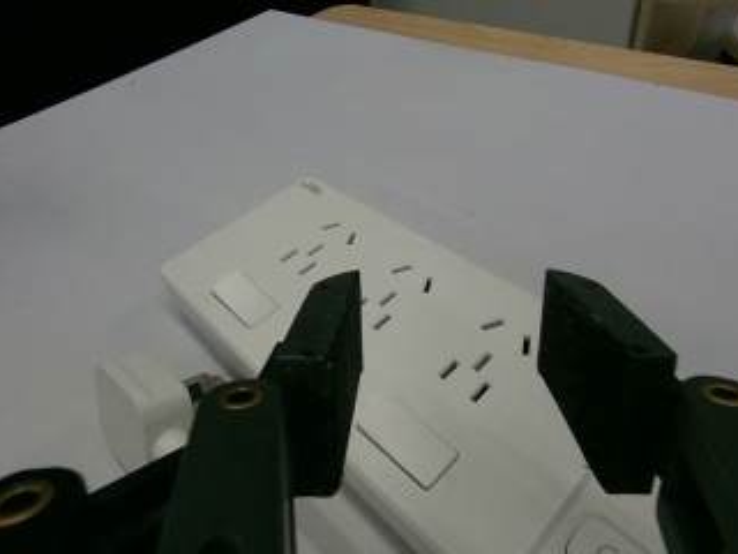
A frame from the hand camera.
Query: Measure how far the power strip near (383,335) and the point at (139,215) are from each other. Report lengths in cm.
Result: The distance is about 19 centimetres.
Query: Depth to the power strip near (383,335), please. Report lengths in cm.
Result: 17 centimetres, roughly.
Query: Could you figure out which of the trailing plug near (139,405) and the point at (589,255) is farther away?
Result: Farther: the point at (589,255)
Query: With the point at (296,146) as zero, what's the depth of the point at (651,21)? Report lengths in cm.
Result: Just about 84 centimetres.
Query: Estimate, in the real 3D scene, the distance from the point at (589,255) to the trailing plug near (139,405). Report lengths in cm.
Result: About 18 centimetres, straight-line.
Query: Which is farther away in this picture, the point at (139,215) or the point at (437,289)?
Result: The farther one is the point at (139,215).
Query: How much distance separates the camera from the point at (266,185)? Report lengths in cm.
Result: Approximately 30 centimetres.
